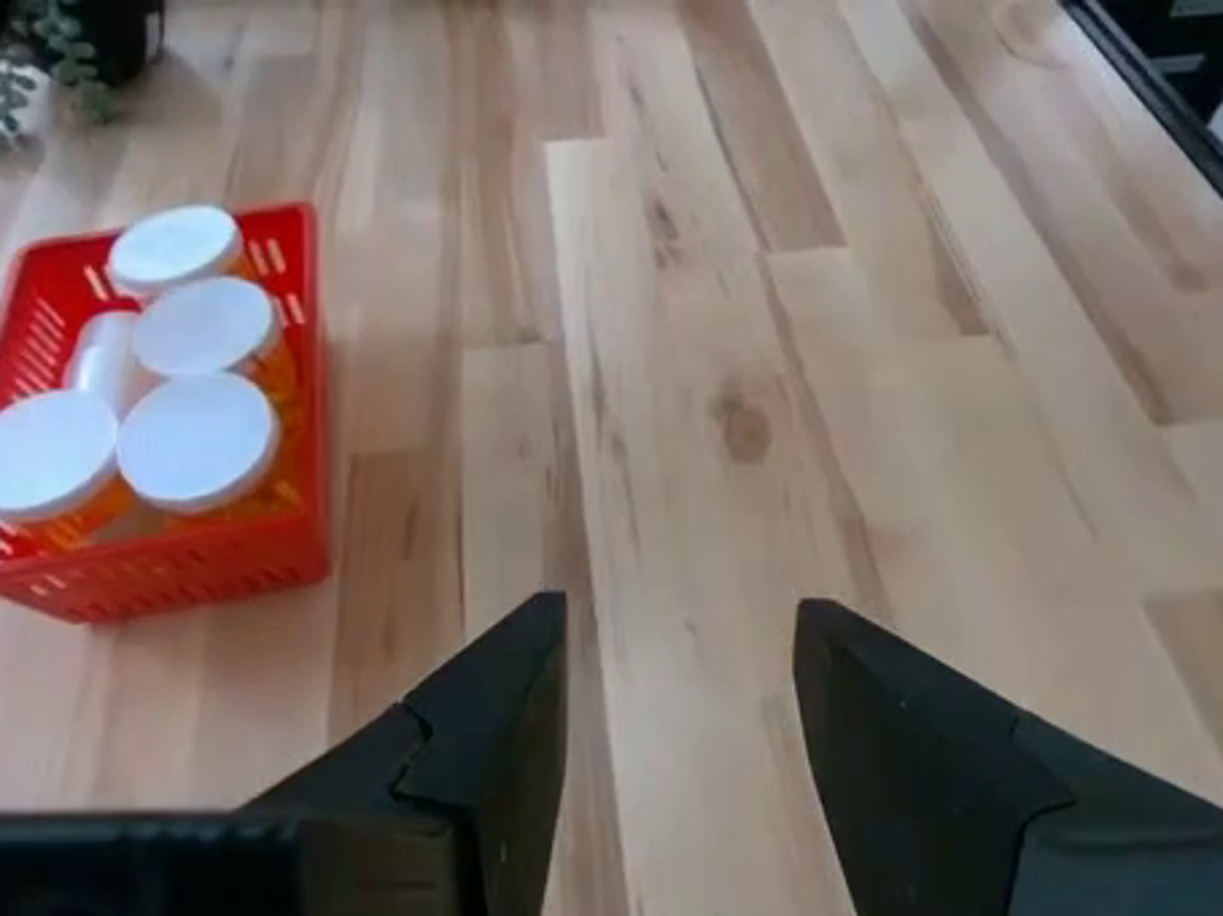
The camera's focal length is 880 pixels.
Going straight from the white cap seen at x=197, y=443 to the pill bottle seen at x=181, y=246 covers 9.6 cm.
From where the picture was taken, the white cap seen at x=197, y=443 is about 25.3 cm away.
The width across the white cap seen at x=197, y=443 works out to 4.4 cm.
